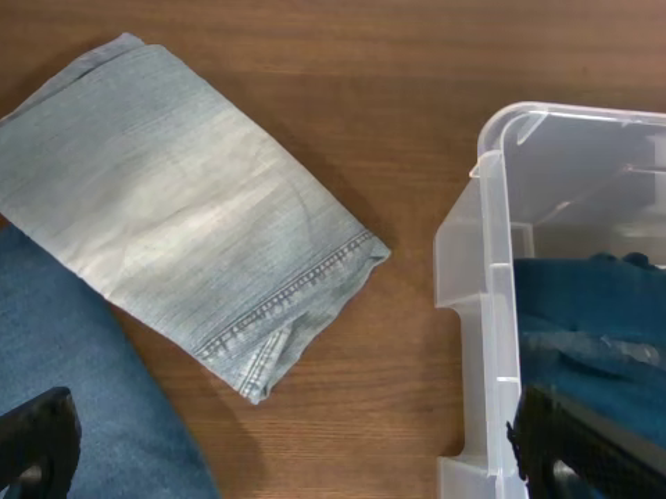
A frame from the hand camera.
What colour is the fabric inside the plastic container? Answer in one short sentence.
The fabric in the container is dark teal blue.
Along the viewing direction, how far away is the container wall at (482, 277)? Report lengths in cm. Number only.
22.0
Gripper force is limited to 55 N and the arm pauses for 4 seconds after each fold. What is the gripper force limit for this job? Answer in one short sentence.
The gripper force limit is 55 N.
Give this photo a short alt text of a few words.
Folded denim beside a plastic bin
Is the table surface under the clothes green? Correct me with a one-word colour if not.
Brown
